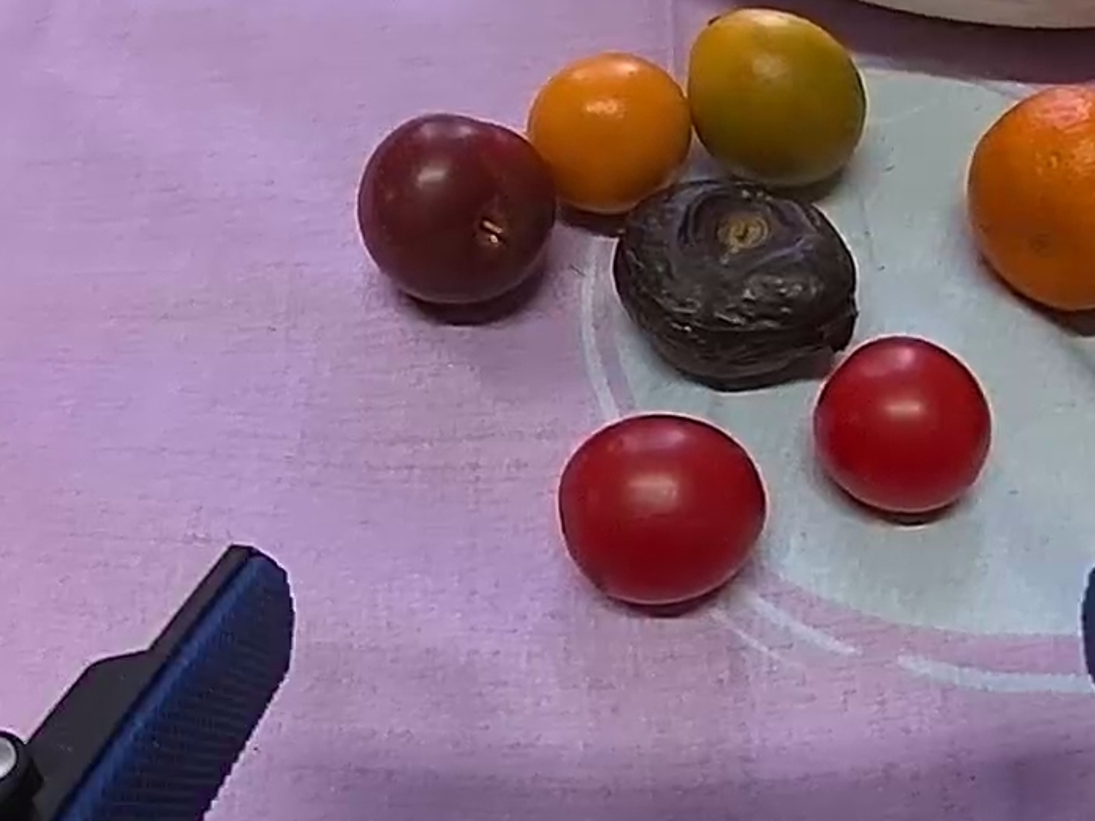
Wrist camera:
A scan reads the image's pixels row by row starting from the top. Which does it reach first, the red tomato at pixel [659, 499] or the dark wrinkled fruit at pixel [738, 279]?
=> The dark wrinkled fruit
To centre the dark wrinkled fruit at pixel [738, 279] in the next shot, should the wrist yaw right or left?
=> Right
